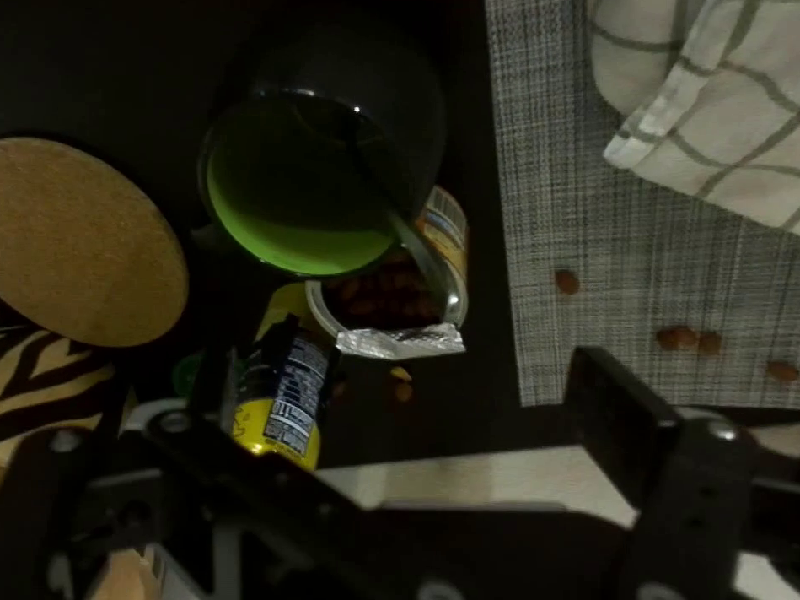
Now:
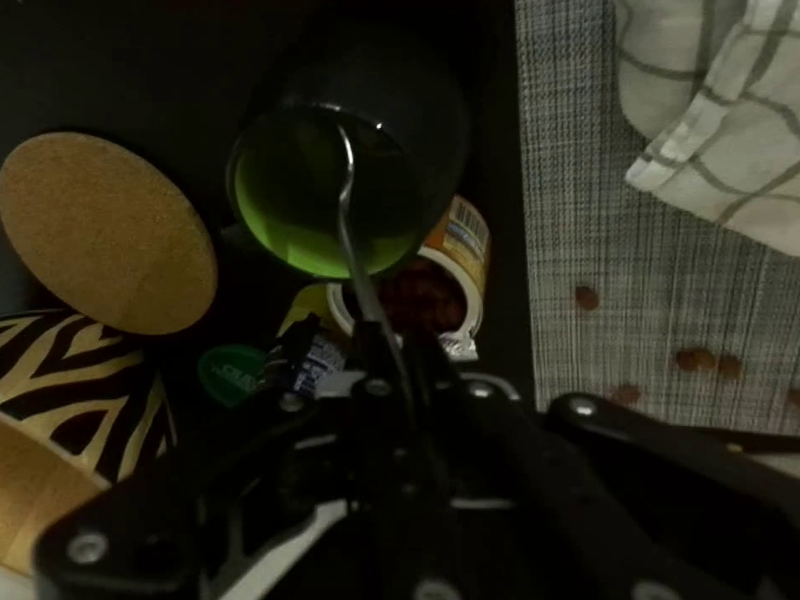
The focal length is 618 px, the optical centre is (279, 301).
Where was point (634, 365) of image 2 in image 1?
[616, 347]
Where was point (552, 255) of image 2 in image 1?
[530, 240]
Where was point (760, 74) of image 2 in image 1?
[739, 41]
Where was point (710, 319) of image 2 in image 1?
[689, 296]
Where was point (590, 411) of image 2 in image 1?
on the gripper
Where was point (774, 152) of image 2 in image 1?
[754, 121]
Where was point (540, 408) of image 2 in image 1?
[525, 398]
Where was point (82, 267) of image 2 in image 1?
[44, 280]
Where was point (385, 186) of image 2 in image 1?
[366, 174]
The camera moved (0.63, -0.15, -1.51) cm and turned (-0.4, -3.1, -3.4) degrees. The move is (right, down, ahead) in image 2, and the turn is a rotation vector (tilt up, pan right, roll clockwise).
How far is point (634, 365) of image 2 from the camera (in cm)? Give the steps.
In image 1: (616, 347)
Lens distortion: small
Without the rotation = (616, 347) rotated by (0.4, 3.1, 3.4) degrees = (657, 366)
Shift in x = 657 - 634 = 23 px
Pixels from centre = 657 - 279 = 378 px
Depth = (focal length * move right - pixels from centre * move ahead) / shift = (618 * 0.63 - 378 * (-1.51)) / 23 = (389.34 - (-570.78)) / 23 = 960.12 / 23 = 41.7 cm
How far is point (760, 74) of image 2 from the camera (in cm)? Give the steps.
In image 1: (739, 41)
Lens distortion: small
Without the rotation = (739, 41) rotated by (0.4, 3.1, 3.4) degrees = (810, 54)
Shift in x = 810 - 760 = 50 px
Pixels from centre = 810 - 279 = 531 px
Depth = (focal length * move right - pixels from centre * move ahead) / shift = (618 * 0.63 - 531 * (-1.51)) / 50 = (389.34 - (-801.81)) / 50 = 1191.15 / 50 = 23.8 cm
